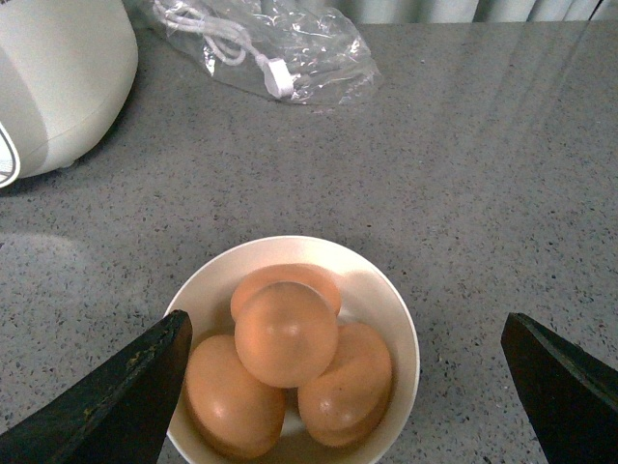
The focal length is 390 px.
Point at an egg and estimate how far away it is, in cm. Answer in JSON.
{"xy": [286, 333], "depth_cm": 14.1}
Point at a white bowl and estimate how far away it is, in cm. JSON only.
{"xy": [372, 302], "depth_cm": 19.6}
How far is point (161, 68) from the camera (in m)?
0.385
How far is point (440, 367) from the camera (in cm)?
21.2
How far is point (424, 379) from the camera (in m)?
0.208
